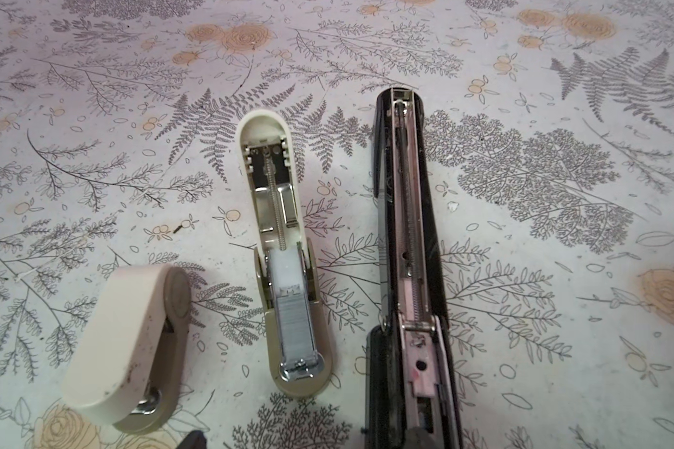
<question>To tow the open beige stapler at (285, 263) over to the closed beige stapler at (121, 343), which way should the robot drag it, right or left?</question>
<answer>Left.</answer>
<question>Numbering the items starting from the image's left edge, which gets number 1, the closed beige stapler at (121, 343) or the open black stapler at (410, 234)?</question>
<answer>The closed beige stapler.</answer>
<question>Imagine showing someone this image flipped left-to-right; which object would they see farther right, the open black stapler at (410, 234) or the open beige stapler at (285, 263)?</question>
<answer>The open beige stapler.</answer>
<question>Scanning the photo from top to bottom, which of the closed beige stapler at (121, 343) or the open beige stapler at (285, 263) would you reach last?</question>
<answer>The closed beige stapler.</answer>
